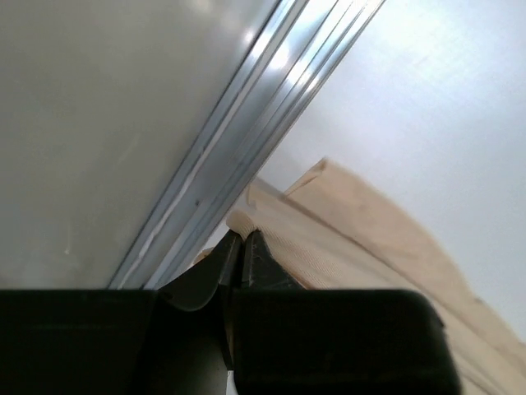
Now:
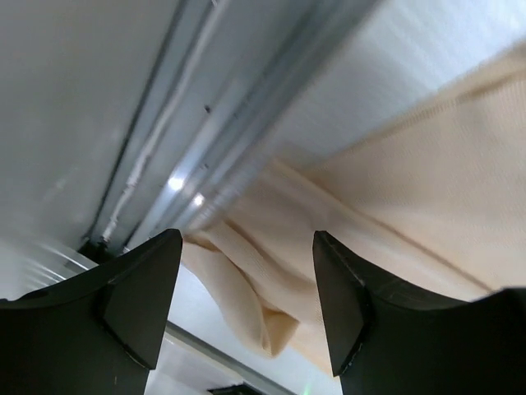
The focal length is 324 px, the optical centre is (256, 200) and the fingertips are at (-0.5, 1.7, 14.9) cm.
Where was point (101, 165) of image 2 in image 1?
[120, 247]
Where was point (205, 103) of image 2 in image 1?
[197, 198]
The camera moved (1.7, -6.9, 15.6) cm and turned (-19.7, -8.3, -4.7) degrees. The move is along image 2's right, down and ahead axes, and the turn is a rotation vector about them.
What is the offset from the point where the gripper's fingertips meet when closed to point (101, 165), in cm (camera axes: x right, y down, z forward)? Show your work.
Match in image 1: (120, 247)
Lens distortion: small
With the camera's turn undone = (120, 247) rotated by (19.7, 8.3, 4.7) degrees = (172, 126)
Shift in x = 172 - 101 = 71 px
Pixels from centre = 172 - 256 = -84 px
Depth = (focal length * move right - pixels from centre * move ahead) / shift = (324 * 1.7 - (-84) * 15.6) / 71 = (550.8 - (-1310.4)) / 71 = 1861.2 / 71 = 26.2 cm
Right of the camera ≈ -12.7 cm
Down from the camera ≈ -2.8 cm
Offset = (right, down, depth) - fingertips = (-12.7, -2.8, 26.2) - (-0.5, 1.7, 14.9) = (-12.2, -4.5, 11.3) cm
Between the fingers? no
